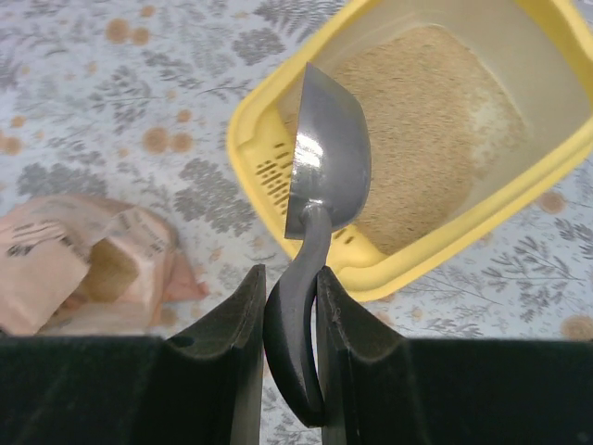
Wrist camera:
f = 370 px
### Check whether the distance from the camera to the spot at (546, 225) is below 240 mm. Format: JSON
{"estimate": false}

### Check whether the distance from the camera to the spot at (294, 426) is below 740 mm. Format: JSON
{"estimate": true}

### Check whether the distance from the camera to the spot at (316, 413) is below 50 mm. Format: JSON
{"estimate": false}

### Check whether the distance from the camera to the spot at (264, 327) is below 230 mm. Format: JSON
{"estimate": true}

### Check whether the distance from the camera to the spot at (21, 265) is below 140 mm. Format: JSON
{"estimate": false}

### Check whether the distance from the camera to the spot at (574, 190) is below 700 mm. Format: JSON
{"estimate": true}

